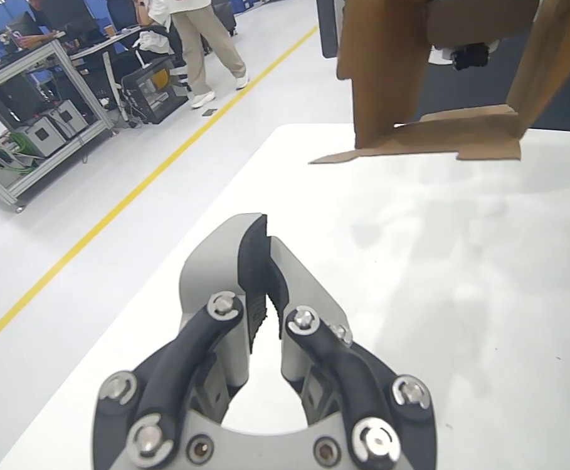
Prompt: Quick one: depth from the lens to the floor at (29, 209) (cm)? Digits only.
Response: 224.4

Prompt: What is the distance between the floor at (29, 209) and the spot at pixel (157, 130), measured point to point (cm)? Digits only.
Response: 124.3

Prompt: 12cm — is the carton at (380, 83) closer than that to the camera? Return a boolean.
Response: false

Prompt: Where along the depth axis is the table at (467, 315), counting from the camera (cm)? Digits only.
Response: 34.0

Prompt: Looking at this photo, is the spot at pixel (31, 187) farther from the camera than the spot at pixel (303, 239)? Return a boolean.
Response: true

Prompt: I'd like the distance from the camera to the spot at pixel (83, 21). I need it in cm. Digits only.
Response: 229.0

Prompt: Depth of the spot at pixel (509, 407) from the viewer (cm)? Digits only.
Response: 27.3

